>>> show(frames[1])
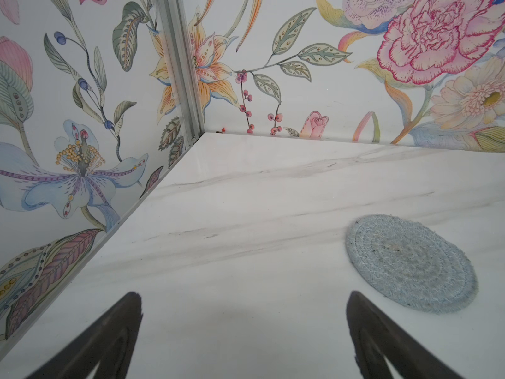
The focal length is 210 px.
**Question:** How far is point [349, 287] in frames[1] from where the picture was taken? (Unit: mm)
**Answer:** 206 mm

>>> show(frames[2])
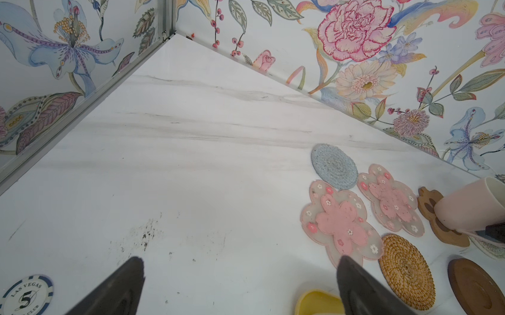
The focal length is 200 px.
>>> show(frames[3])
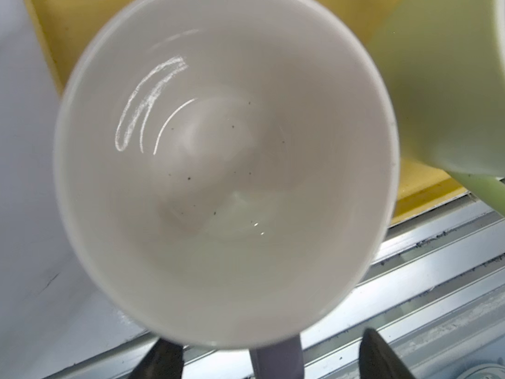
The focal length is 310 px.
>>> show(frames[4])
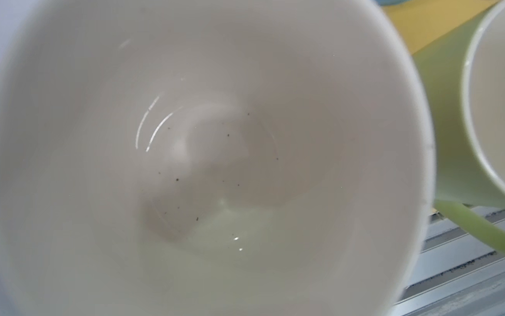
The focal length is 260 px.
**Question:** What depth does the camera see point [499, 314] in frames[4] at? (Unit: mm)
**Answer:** 232 mm

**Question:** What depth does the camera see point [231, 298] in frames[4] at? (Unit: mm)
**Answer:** 86 mm

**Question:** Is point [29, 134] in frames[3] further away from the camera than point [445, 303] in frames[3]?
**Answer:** No

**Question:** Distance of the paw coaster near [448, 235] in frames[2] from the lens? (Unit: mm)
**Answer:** 441 mm

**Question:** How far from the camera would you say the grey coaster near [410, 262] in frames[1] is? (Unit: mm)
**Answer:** 222 mm

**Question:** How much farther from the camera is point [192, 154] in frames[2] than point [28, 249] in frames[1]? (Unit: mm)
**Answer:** 105 mm

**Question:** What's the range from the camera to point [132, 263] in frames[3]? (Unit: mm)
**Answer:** 89 mm

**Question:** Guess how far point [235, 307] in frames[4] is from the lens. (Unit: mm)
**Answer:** 82 mm

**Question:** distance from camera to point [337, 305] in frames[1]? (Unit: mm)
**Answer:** 194 mm

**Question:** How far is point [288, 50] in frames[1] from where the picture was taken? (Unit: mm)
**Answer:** 398 mm

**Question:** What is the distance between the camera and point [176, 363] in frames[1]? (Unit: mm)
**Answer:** 164 mm

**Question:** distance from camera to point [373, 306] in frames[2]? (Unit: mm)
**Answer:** 74 mm

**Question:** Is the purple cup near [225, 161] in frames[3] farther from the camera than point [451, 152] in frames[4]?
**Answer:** Yes

